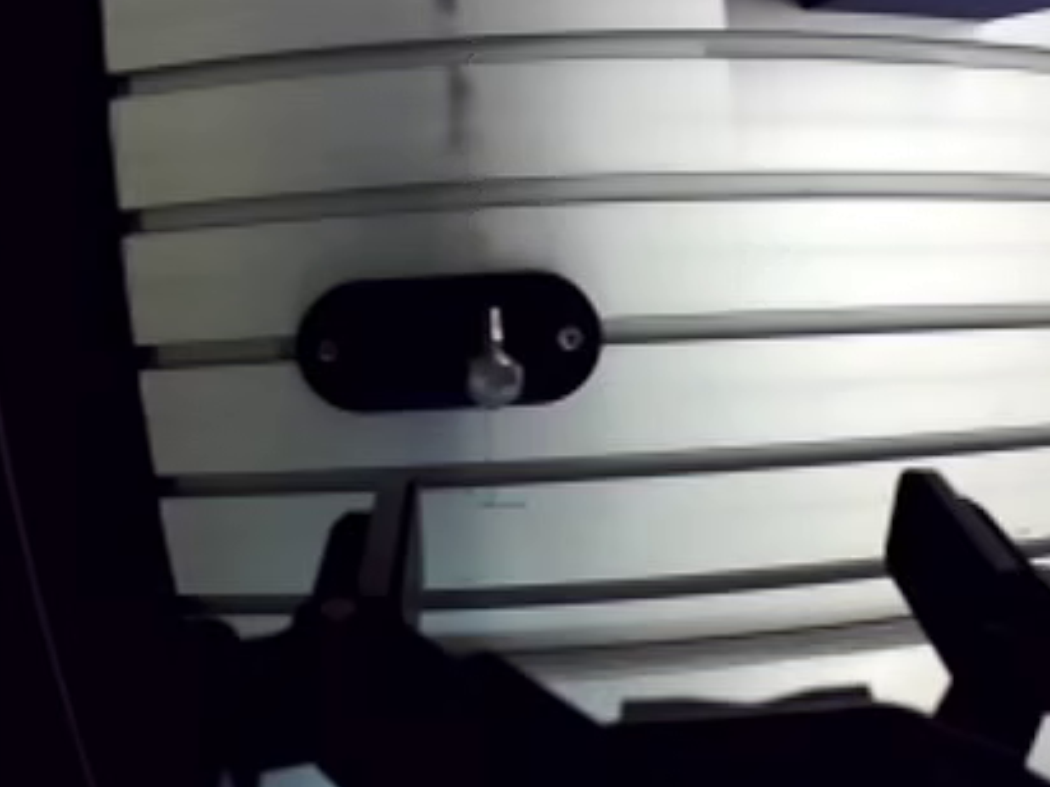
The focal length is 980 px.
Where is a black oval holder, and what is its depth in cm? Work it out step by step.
Pixel: (406, 342)
Endpoints: (293, 350), (601, 333)
Span in pixels = √((601 - 293)² + (350 - 333)²) = 308 px
True span ≈ 10.5 cm
Distance = focal length · true span / span in pixels = 980 · 10.5 / 308 = 33.4 cm
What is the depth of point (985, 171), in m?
0.325
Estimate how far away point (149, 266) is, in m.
0.335
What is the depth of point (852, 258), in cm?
33.4
